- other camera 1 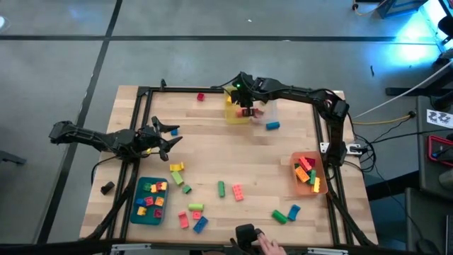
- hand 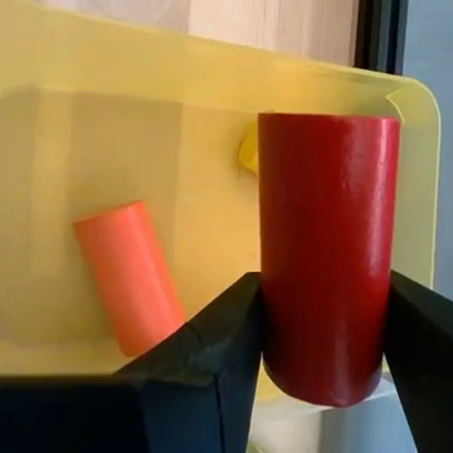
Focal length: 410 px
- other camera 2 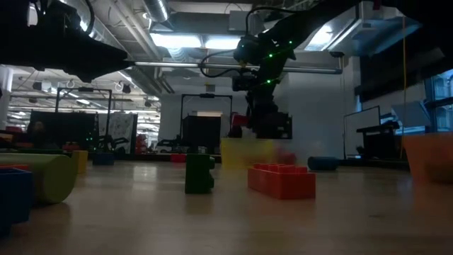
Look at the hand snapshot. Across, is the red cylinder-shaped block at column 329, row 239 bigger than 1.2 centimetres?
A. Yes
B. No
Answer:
A.
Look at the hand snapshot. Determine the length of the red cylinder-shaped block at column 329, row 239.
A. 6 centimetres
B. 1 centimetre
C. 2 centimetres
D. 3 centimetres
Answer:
A.
